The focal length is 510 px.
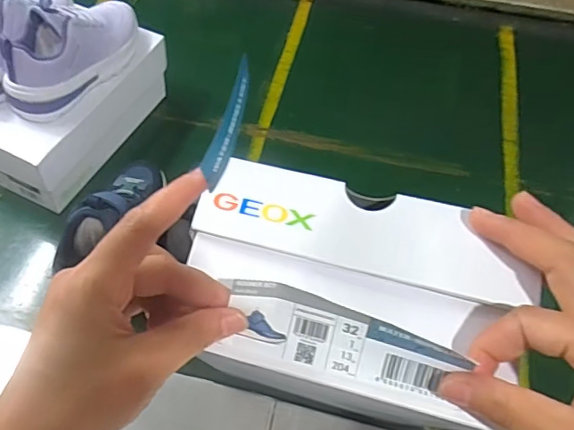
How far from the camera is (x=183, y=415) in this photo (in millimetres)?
472

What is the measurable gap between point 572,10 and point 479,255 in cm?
86.2

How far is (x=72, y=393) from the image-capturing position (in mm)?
210

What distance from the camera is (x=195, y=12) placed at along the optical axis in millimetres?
1139

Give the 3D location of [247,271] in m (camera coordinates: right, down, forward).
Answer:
(-0.023, 0.032, 0.289)

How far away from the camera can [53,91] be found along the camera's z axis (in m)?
0.559

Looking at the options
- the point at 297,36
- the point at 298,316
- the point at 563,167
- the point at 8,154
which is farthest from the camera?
the point at 297,36

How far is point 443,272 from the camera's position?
289mm

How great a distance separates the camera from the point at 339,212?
29.6cm

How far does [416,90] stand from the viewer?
902 millimetres

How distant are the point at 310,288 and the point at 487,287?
9.2 cm

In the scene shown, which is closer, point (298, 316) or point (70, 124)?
point (298, 316)

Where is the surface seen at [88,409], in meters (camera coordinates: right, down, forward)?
(-0.086, 0.085, 0.212)

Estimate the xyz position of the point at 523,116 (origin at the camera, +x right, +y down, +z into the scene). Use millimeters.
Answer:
(355, -149, 839)

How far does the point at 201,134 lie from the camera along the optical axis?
72.7cm

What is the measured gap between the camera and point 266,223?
293mm

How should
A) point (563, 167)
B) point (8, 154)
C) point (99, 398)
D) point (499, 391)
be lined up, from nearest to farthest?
1. point (99, 398)
2. point (499, 391)
3. point (8, 154)
4. point (563, 167)

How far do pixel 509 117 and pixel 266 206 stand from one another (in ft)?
2.110

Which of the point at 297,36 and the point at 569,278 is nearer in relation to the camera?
the point at 569,278

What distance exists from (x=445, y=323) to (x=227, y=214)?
0.131 metres

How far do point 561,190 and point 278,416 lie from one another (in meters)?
0.513

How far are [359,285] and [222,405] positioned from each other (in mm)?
264

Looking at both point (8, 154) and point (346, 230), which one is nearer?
point (346, 230)
